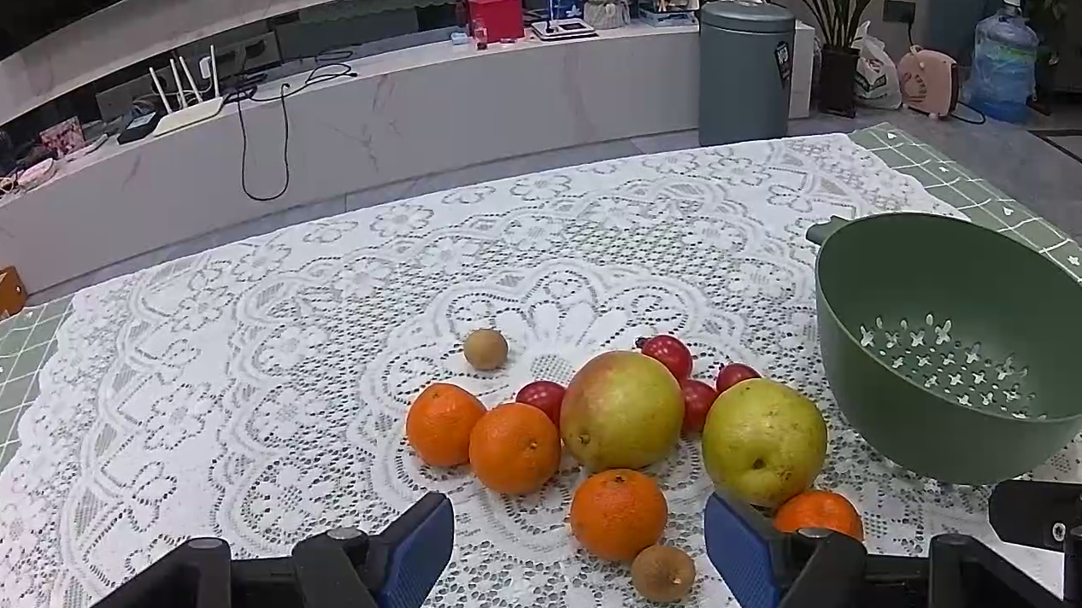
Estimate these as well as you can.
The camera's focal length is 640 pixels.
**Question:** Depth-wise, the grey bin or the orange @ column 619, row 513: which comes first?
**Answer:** The orange

